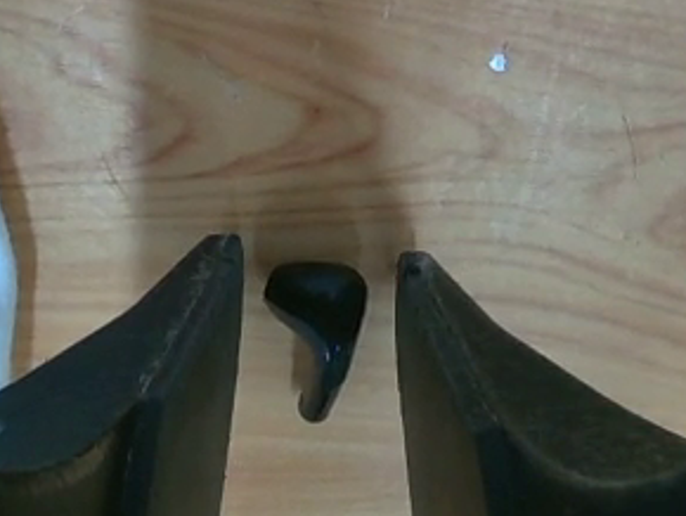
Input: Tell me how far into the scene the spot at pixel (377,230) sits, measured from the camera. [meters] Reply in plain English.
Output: From the viewpoint of this photo, the spot at pixel (377,230) is 0.151 m away.
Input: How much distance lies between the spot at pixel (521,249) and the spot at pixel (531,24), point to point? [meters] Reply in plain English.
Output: The distance from the spot at pixel (521,249) to the spot at pixel (531,24) is 0.038 m.
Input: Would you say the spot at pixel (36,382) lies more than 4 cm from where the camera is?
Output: yes
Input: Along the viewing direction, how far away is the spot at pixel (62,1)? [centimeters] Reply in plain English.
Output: Along the camera's viewing axis, the spot at pixel (62,1) is 12.8 cm out.
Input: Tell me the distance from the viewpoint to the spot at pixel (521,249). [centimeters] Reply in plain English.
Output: The spot at pixel (521,249) lies at roughly 15.4 cm from the camera.
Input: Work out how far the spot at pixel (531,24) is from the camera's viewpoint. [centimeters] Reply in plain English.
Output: In this image, the depth of the spot at pixel (531,24) is roughly 13.4 cm.
